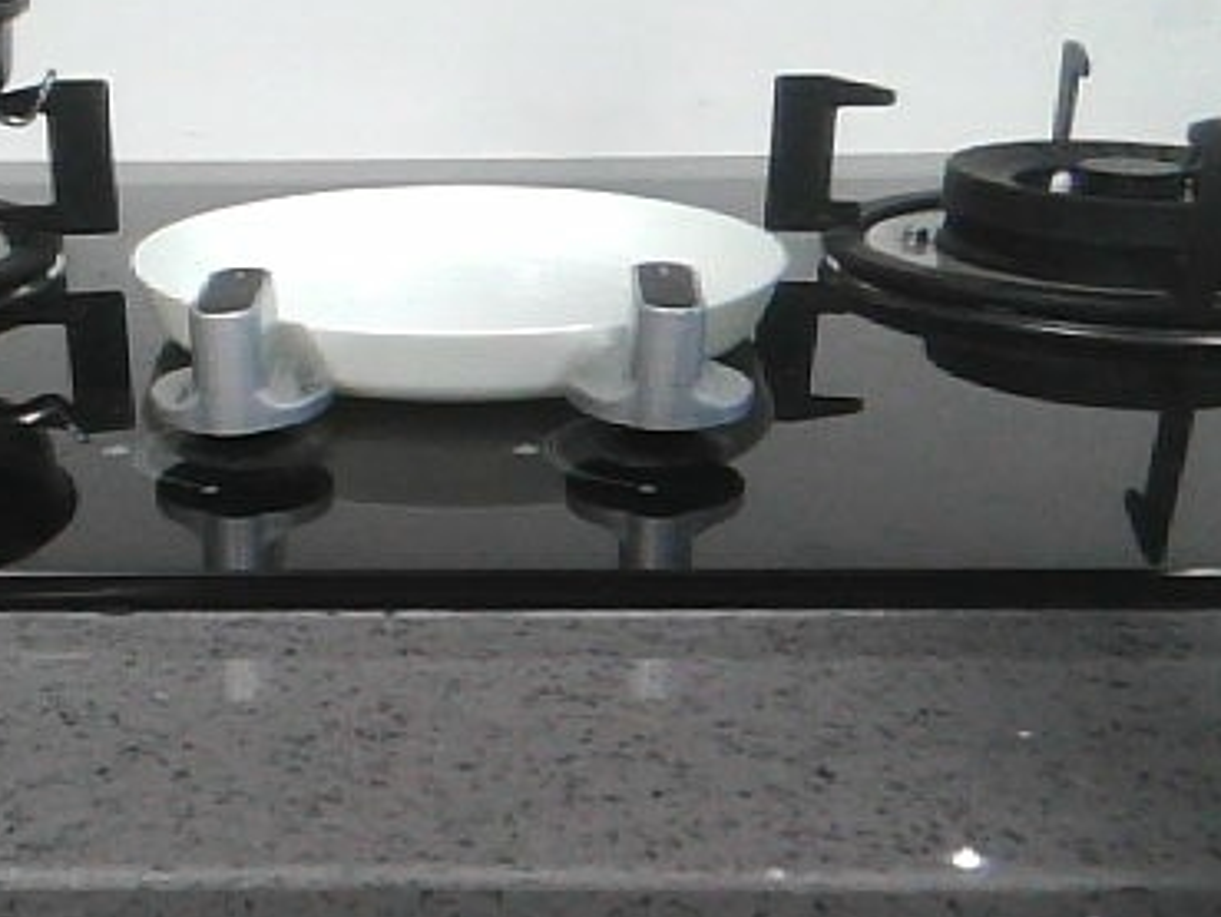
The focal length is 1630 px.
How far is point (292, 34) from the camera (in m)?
0.767
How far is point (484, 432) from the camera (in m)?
0.397
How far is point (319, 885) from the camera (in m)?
0.234
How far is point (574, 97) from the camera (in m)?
0.773
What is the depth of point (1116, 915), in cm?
23.2
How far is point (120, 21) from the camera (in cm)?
76.9
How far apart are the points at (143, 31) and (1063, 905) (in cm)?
65.8
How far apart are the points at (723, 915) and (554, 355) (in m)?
0.184
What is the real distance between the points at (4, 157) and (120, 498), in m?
0.179
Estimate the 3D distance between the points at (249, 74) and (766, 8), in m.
0.244
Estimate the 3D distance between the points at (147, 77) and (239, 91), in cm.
4.4
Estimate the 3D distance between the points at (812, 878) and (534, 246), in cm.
34.5
